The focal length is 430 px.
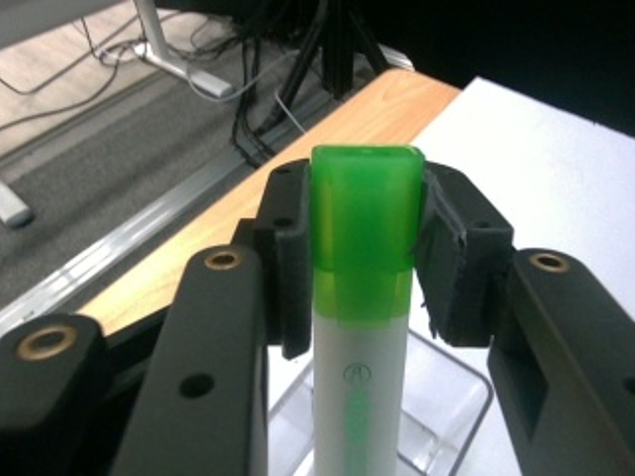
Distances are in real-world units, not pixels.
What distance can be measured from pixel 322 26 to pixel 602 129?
1.12m

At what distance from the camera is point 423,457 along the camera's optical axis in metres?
0.22

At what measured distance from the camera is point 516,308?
7.0 cm

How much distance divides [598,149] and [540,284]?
39.8cm

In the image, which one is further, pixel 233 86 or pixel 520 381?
pixel 233 86

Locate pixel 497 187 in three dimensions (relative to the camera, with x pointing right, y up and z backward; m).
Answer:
(0.150, 0.042, -0.353)

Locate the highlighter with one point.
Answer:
(362,328)

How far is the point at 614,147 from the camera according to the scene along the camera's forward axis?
1.265 ft

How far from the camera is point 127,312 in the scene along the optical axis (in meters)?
0.31

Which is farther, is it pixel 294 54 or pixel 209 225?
pixel 294 54

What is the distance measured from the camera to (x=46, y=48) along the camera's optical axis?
1842mm

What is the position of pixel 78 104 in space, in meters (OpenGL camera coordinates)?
(-0.859, 0.483, -1.574)

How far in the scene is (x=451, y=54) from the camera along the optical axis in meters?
1.26

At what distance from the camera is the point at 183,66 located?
5.548 ft

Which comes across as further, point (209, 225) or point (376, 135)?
point (376, 135)

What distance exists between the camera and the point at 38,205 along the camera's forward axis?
4.142ft

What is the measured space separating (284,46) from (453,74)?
2.717ft

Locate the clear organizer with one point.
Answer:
(445,407)
